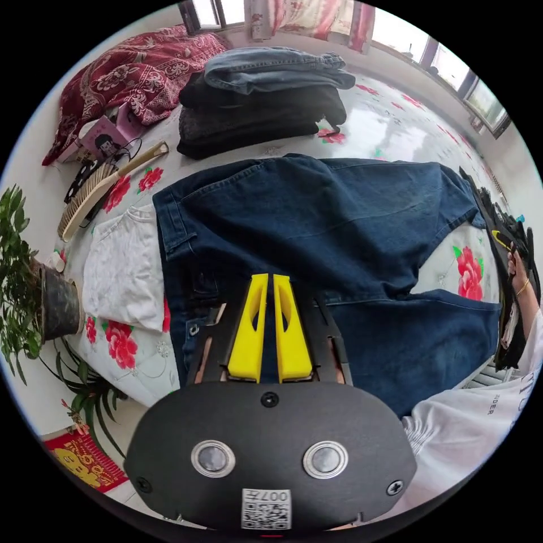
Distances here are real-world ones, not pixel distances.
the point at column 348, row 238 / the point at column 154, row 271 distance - 0.378 metres.
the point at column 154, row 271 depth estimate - 0.265 metres.
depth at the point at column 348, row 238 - 0.265 metres.
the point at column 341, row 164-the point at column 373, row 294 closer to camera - The point at column 373, row 294.
